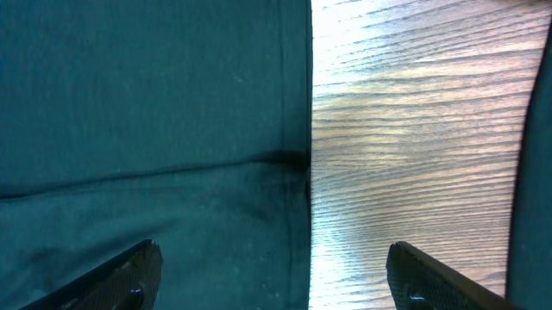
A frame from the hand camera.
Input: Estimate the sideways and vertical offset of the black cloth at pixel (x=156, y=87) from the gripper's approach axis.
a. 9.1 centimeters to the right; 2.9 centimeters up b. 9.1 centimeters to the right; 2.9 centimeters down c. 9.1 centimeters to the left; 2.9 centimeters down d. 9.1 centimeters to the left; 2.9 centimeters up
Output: d.
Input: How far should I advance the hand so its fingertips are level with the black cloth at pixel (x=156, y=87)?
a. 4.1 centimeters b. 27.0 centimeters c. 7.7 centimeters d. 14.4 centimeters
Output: d.
